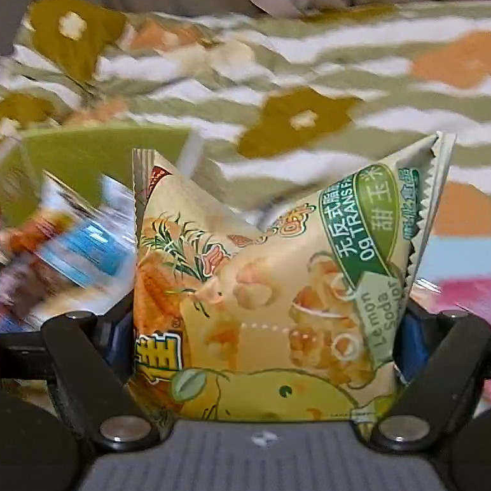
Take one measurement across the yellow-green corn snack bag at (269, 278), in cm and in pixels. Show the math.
Real span ≈ 6.7 cm
Endpoints: (135, 278), (415, 279)
Span in the image = √((415 - 135)² + (279 - 278)²) = 280 px
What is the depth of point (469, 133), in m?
0.80
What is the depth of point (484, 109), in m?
0.83
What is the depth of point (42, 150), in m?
0.50
